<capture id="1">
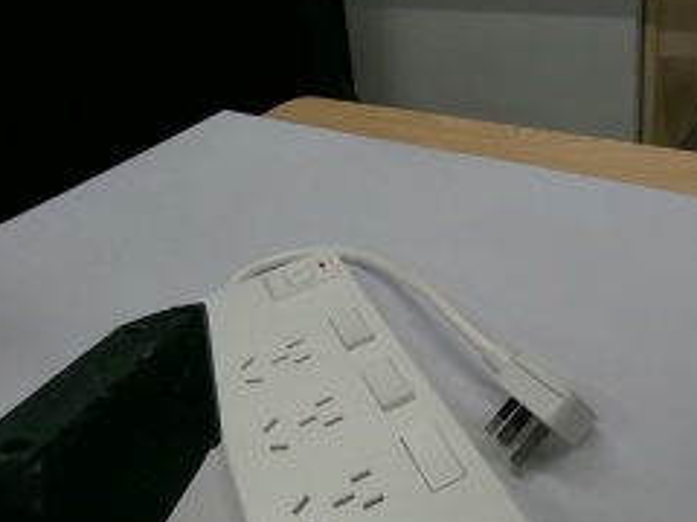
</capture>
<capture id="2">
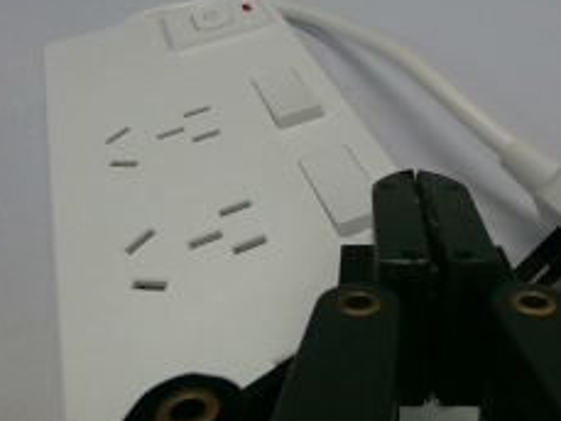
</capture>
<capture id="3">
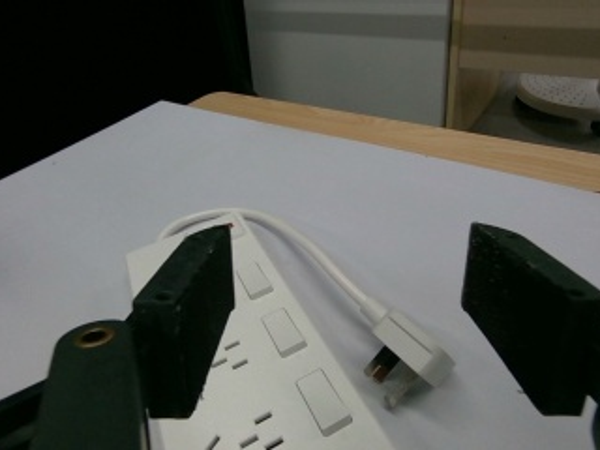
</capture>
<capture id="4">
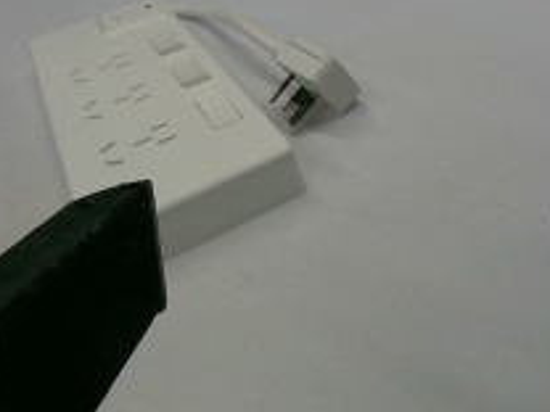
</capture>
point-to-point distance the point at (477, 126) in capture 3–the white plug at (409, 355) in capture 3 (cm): 166
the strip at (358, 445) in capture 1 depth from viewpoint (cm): 24
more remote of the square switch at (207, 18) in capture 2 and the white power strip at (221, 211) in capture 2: square switch
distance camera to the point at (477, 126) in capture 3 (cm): 163
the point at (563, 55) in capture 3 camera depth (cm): 118
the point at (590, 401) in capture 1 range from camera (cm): 26
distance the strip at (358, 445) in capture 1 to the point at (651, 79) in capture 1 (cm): 140
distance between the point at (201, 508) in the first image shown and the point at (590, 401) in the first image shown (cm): 17
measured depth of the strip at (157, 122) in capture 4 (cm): 27
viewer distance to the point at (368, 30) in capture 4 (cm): 35
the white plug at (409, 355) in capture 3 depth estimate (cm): 18
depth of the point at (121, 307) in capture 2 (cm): 12
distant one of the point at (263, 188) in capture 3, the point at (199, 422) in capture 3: point at (263, 188) in capture 3
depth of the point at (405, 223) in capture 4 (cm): 22
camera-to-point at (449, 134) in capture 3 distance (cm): 44
